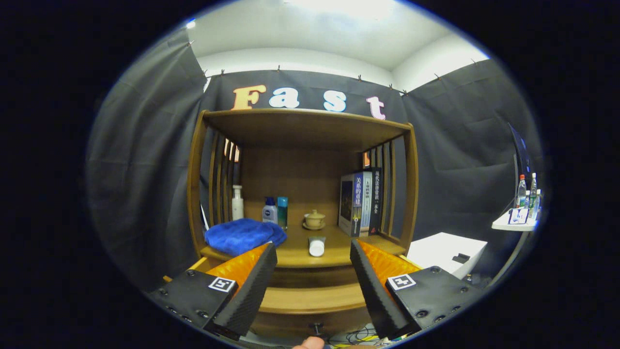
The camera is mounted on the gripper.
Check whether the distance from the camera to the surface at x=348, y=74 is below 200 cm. yes
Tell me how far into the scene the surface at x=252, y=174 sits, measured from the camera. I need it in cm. 68.6
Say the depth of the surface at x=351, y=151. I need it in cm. 71.7
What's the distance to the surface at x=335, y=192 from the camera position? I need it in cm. 73.3
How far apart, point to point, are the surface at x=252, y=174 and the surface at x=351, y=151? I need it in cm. 47.5
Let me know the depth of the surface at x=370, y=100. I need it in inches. 43.4
